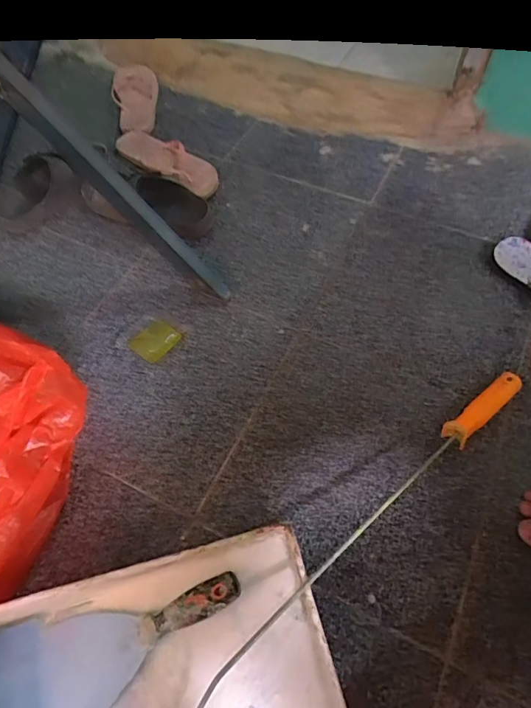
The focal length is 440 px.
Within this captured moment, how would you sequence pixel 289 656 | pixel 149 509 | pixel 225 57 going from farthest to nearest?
pixel 225 57 → pixel 149 509 → pixel 289 656

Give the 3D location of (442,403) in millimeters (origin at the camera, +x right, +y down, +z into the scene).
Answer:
(238, 66, 589)

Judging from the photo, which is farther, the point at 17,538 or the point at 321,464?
the point at 321,464

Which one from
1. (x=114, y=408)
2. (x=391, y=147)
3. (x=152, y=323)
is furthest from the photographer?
(x=391, y=147)

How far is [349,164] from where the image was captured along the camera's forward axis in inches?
32.98

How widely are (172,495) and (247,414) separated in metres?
0.138

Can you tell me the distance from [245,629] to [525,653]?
286 mm

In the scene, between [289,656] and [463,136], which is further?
[463,136]

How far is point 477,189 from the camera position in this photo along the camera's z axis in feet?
2.614

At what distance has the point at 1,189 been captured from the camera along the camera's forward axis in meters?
0.828

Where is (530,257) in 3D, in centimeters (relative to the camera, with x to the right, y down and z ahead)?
(41.6, -15.1, 68.6)

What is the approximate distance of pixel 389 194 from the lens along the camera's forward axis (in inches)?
31.00

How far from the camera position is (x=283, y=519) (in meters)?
0.516

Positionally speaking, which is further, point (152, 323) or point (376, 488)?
point (152, 323)

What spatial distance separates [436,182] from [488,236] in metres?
0.143

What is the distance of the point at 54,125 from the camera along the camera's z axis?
0.555 metres

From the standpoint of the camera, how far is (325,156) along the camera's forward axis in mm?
866

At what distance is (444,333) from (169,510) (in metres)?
0.453

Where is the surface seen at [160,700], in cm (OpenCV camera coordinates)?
(-9.9, 32.8, 41.0)

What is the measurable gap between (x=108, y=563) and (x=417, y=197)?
2.418 ft

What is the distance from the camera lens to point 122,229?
0.766 meters

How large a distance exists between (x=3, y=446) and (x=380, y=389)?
454mm

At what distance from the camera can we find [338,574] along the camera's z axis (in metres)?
0.484
